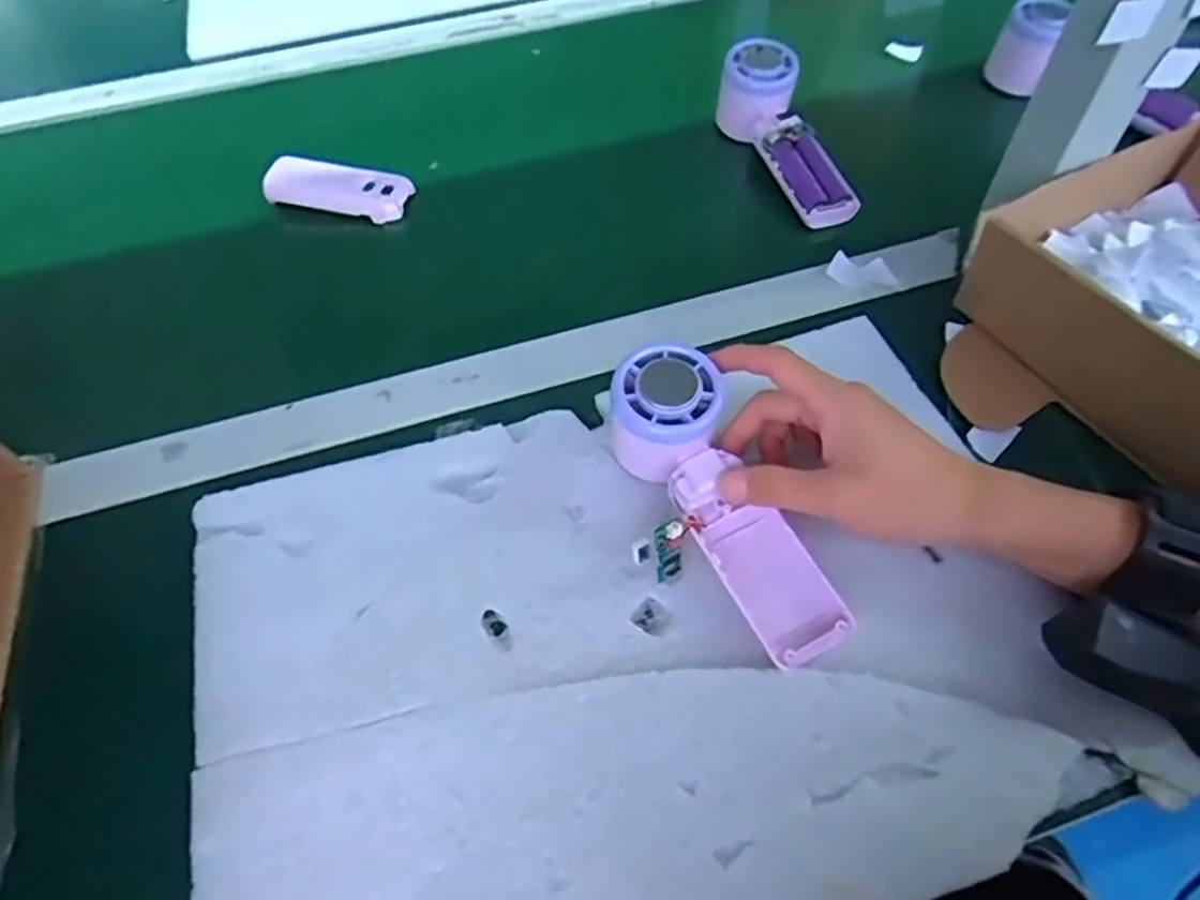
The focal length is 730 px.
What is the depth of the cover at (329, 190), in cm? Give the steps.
Endpoints: (263, 176), (406, 204)
Real span ~ 10.9 cm
Span in pixels = sqrt((406 - 263)**2 + (204 - 176)**2) = 146 px
Depth = focal length * real span / span in pixels = 730 * 10.9 / 146 = 54.5 cm
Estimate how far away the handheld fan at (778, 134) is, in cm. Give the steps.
Endpoints: (736, 42), (816, 229)
Real span ~ 15.3 cm
Span in pixels = sqrt((816 - 736)**2 + (229 - 42)**2) = 203 px
Depth = focal length * real span / span in pixels = 730 * 15.3 / 203 = 55.0 cm
